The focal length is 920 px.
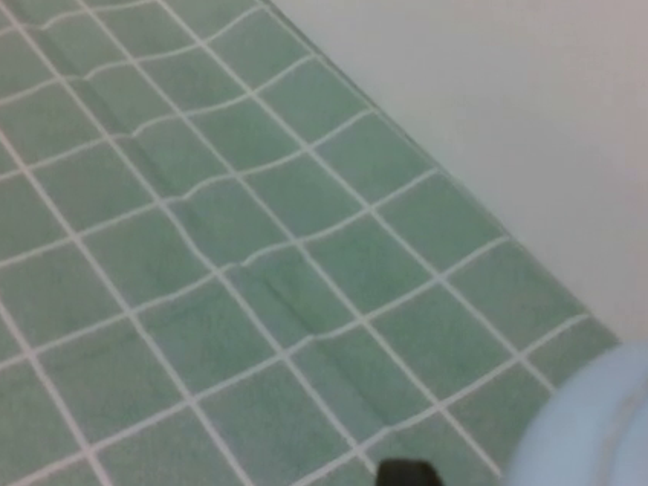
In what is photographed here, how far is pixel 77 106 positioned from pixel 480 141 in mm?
188

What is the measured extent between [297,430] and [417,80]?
6.93 inches

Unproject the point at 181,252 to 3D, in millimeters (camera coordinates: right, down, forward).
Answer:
(-59, 4, 381)

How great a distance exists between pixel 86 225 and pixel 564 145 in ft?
0.643

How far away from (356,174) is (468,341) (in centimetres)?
10.1

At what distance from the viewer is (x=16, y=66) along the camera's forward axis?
45.1 cm

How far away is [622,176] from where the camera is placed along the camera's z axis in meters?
0.344

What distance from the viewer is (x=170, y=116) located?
436 mm

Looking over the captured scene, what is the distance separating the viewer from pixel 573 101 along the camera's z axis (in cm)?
34.8

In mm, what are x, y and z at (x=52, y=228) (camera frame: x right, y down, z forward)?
(-113, -6, 382)

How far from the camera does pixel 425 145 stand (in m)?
0.436

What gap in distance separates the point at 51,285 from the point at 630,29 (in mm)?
231

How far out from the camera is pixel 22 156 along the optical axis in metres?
0.410

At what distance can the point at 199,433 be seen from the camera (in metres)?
0.324

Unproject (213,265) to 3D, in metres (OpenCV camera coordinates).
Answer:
(-0.046, 0.009, 0.378)

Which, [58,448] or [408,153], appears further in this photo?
[408,153]

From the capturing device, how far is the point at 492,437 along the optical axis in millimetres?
336

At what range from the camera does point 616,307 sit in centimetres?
37.3

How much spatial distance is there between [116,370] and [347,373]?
3.39 inches
